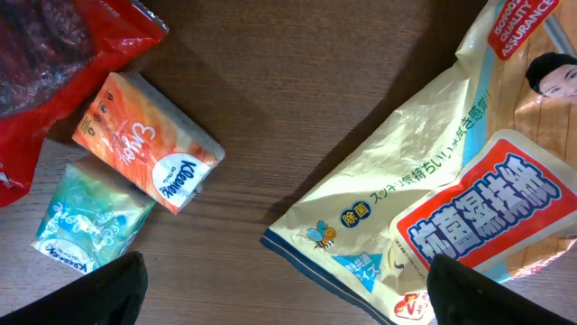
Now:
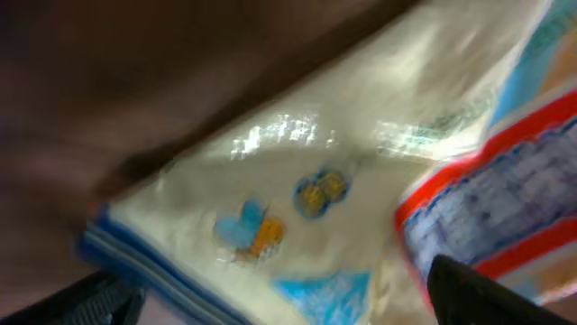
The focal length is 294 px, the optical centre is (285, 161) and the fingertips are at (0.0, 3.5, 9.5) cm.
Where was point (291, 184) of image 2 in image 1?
[340, 211]
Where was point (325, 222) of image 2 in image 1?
[356, 229]
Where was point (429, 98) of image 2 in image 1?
[406, 157]
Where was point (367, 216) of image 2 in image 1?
[380, 225]
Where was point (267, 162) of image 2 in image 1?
[328, 202]
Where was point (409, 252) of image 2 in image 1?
[411, 245]
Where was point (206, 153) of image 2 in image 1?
[303, 200]
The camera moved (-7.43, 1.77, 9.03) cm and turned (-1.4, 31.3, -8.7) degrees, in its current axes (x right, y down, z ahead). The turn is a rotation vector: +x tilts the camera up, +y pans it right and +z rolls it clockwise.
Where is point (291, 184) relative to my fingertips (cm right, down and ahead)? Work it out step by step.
Match in image 1: (340, 211)
Lens distortion: small
With the camera's turn undone = (340, 211) rotated by (1.4, -31.3, 8.7) degrees = (166, 201)
Shift in x = 166 − 291 = -125 px
Pixels from centre = 166 − 285 = -119 px
Depth = (focal length × move right − pixels from centre × move ahead) / shift = (294 × (-7.43) − (-119) × 9.03) / (-125) = (-2184.42 − (-1074.57)) / (-125) = -1109.85 / (-125) = 8.9 cm
Right of the camera = (x − centre x) × depth / focal length = (291 − 285) × 8.9 / 294 = 0.2 cm
Down from the camera = (y − centre y) × depth / focal length = (184 − 161) × 8.9 / 294 = 0.7 cm
From the fingertips = (right, down, depth) − fingertips = (0.2, 0.7, 8.9) − (0.0, 3.5, 9.5) = (0.2, -2.8, -0.6) cm
Between the fingers? no
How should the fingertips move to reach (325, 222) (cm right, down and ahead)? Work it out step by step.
Match in image 1: (356, 229)
Lens distortion: small
With the camera's turn undone = (356, 229) rotated by (1.4, -31.3, 8.7) degrees = (181, 221)
Shift in x = 181 − 325 = -144 px
Pixels from centre = 181 − 285 = -104 px
Depth = (focal length × move right − pixels from centre × move ahead) / shift = (294 × (-7.43) − (-104) × 9.03) / (-144) = (-2184.42 − (-939.12)) / (-144) = -1245.3 / (-144) = 8.6 cm
Right of the camera = (x − centre x) × depth / focal length = (325 − 285) × 8.6 / 294 = 1.2 cm
Down from the camera = (y − centre y) × depth / focal length = (222 − 161) × 8.6 / 294 = 1.8 cm
From the fingertips = (right, down, depth) − fingertips = (1.2, 1.8, 8.6) − (0.0, 3.5, 9.5) = (1.2, -1.7, -0.9) cm
Between the fingers? no
